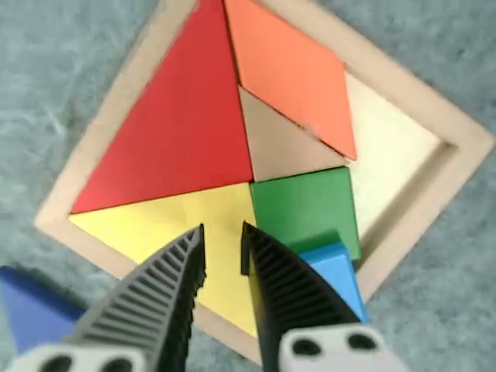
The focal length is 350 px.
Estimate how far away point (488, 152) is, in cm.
12.8
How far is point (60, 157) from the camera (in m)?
0.133
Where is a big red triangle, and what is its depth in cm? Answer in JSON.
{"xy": [179, 132], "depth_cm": 12.2}
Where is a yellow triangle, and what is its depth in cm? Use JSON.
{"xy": [148, 225], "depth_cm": 12.9}
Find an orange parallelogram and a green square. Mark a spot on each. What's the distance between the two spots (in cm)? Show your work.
Orange parallelogram: at (291, 70), depth ≈ 11.7 cm
Green square: at (306, 204), depth ≈ 12.5 cm
Difference in the image plane ≈ 4.6 cm
Depth difference = 12.5 − 11.7 = 0.8 cm
Total distance = √(difference in the image plane² + depth difference²) = √(4.6² + 0.8²) = 4.7 cm
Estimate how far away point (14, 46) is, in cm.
12.6
